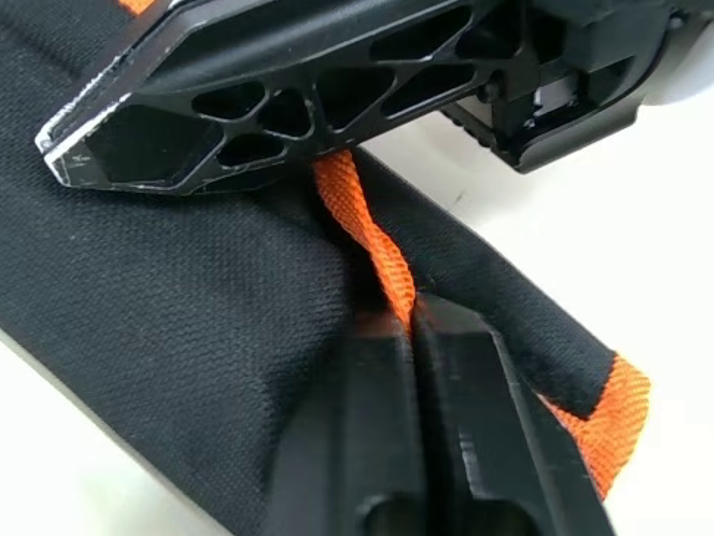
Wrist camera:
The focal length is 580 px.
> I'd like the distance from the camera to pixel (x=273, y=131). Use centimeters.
9.1 cm
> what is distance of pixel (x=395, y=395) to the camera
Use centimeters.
6.6 cm
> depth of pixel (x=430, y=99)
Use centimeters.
9.7 cm
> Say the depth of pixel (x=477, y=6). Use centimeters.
8.8 cm
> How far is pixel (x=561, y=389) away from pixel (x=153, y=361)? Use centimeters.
6.8 cm
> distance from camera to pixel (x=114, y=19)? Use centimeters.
11.0 cm
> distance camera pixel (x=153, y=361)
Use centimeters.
8.9 cm
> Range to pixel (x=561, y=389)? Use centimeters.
10.1 cm
